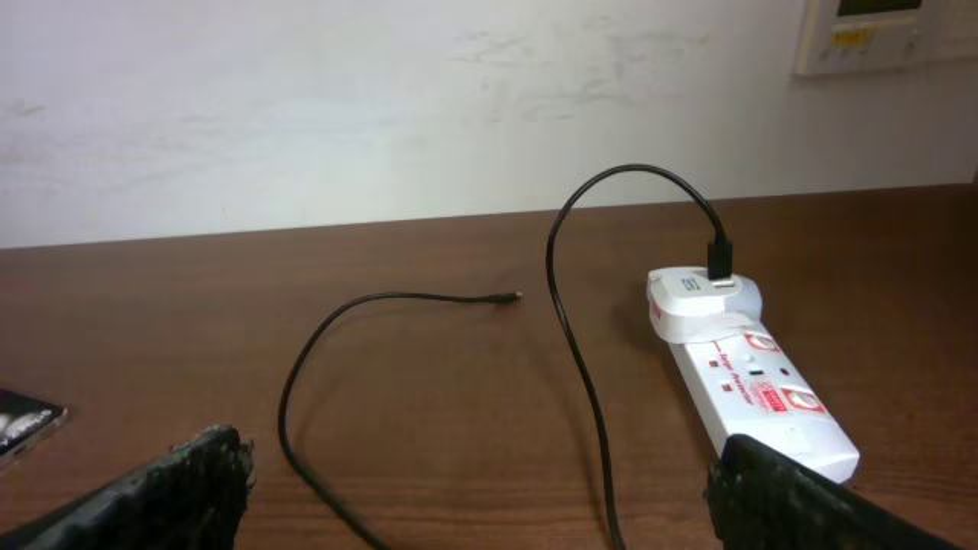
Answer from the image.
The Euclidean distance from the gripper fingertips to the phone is 42.7cm.
